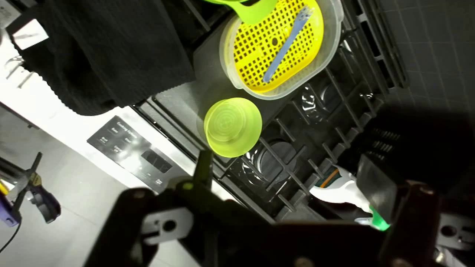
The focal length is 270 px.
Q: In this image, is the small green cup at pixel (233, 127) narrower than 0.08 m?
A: no
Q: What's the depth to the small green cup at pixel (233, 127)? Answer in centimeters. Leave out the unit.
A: 56.7
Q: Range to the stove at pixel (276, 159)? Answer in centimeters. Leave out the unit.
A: 69.1
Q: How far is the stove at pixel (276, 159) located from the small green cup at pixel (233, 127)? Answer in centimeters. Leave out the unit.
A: 18.3
